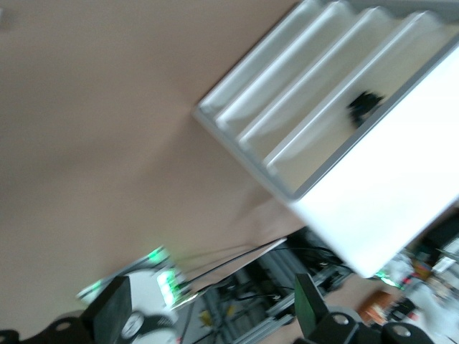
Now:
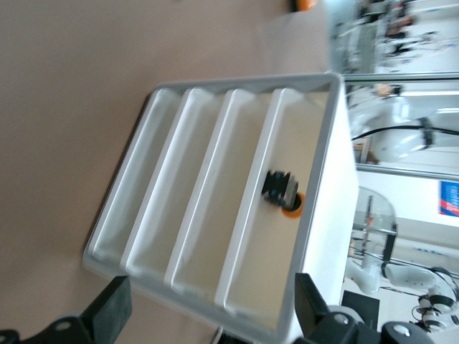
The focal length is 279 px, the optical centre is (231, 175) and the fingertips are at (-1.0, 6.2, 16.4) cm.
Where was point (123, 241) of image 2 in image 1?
[225, 106]
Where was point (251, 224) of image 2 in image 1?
[323, 128]
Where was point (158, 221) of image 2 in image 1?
[256, 103]
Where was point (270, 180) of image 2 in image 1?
[362, 98]
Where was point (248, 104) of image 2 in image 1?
[380, 26]
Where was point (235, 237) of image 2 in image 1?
[299, 126]
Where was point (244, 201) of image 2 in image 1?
[322, 102]
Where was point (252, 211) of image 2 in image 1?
[326, 115]
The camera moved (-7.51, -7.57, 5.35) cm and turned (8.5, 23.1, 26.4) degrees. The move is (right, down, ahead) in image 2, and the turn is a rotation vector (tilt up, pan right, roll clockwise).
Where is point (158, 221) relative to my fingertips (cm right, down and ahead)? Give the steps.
Match in image 1: (256, 103)
Lens distortion: small
Corrected for the turn = (256, 103) rotated by (-8.5, -23.1, -26.4) degrees = (118, 164)
Parallax in y = 164 - 221 = -57 px
Pixels from centre = 164 - 175 = -11 px
Depth = (focal length * move down - pixels from centre * move ahead) / parallax = (279 * (-7.57) - (-11) * 5.35) / (-57) = (-2112.03 - (-58.85)) / (-57) = -2053.18 / (-57) = 36.0 cm
Right of the camera = (x - centre x) * depth / focal length = (158 - 231) * 36.0 / 279 = -9.4 cm
Down from the camera = (y - centre y) * depth / focal length = (221 - 175) * 36.0 / 279 = 5.9 cm
Offset = (right, down, depth) - fingertips = (-9.4, 5.9, 36.0) - (-1.0, 6.2, 16.4) = (-8.4, -0.3, 19.6) cm
Between the fingers? no
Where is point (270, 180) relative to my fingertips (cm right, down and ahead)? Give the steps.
Match in image 1: (362, 98)
Lens distortion: small
Corrected for the turn = (362, 98) rotated by (-8.5, -23.1, -26.4) degrees = (209, 124)
Parallax in x = 209 - 270 = -61 px
Pixels from centre = 209 - 231 = -22 px
Depth = (focal length * move right - pixels from centre * move ahead) / parallax = (279 * (-7.51) - (-22) * 5.35) / (-61) = (-2095.29 - (-117.7)) / (-61) = -1977.59 / (-61) = 32.4 cm
Right of the camera = (x - centre x) * depth / focal length = (270 - 231) * 32.4 / 279 = 4.5 cm
Down from the camera = (y - centre y) * depth / focal length = (180 - 175) * 32.4 / 279 = 0.6 cm
Offset = (right, down, depth) - fingertips = (4.5, 0.6, 32.4) - (-1.0, 6.2, 16.4) = (5.5, -5.6, 16.0) cm
Between the fingers? no
